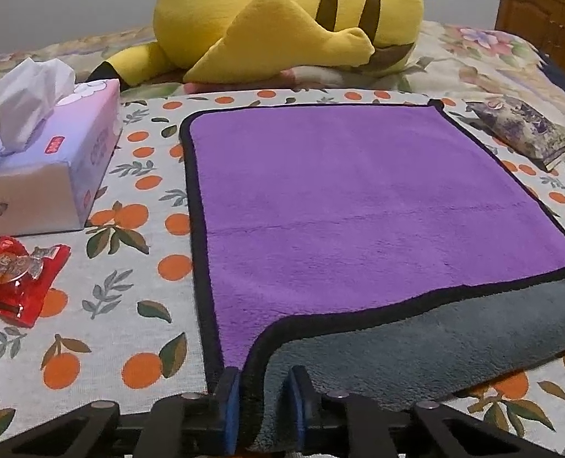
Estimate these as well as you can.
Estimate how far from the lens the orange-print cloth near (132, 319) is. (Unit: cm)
It's roughly 20 cm from the lens.

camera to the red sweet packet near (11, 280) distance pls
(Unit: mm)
Close to 197 mm.

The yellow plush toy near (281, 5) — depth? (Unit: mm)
Somewhere near 399 mm.

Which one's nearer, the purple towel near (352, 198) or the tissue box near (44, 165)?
The tissue box is in front.

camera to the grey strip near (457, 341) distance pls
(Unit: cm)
Roughly 17 cm from the viewpoint.

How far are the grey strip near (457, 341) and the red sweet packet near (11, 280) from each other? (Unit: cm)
About 24 cm apart.

